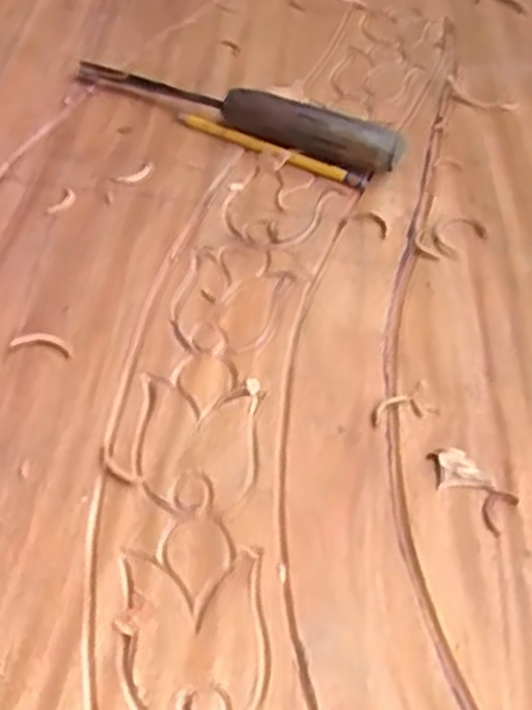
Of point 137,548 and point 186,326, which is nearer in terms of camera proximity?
point 137,548

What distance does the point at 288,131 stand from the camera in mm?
592

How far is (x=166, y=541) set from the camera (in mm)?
421

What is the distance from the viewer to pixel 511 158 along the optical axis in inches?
25.07

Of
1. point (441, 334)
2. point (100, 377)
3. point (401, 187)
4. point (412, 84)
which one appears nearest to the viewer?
point (100, 377)

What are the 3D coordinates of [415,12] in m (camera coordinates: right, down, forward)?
(0.132, -0.301, 0.750)

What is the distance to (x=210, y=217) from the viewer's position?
557mm

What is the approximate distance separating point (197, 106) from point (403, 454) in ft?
0.974

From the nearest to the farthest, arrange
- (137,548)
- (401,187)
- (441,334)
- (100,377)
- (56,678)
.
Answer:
(56,678)
(137,548)
(100,377)
(441,334)
(401,187)

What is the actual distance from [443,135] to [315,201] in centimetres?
12.8

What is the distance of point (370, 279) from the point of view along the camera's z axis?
1.772 ft

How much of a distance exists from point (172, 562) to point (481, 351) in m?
0.213

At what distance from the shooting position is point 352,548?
42.7 centimetres

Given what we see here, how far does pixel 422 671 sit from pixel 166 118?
15.68 inches

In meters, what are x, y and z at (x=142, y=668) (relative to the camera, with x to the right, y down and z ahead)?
(-0.052, 0.129, 0.383)

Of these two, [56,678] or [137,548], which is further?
[137,548]

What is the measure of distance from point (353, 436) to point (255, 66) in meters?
0.338

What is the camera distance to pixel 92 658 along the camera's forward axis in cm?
38.2

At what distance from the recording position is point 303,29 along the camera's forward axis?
707 mm

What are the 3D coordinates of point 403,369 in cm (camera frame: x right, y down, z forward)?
(7.7, 0.7, 50.3)

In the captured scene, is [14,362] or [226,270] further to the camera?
[226,270]

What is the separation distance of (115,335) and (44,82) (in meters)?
0.246

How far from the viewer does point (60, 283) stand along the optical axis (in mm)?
514
